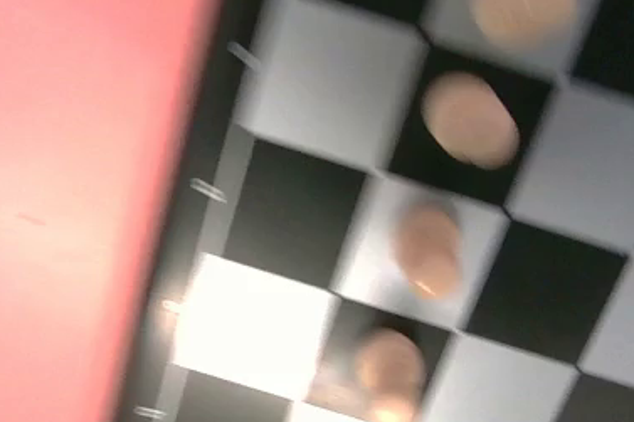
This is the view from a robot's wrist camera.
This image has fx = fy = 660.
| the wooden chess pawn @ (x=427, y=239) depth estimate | 14.1 centimeters |
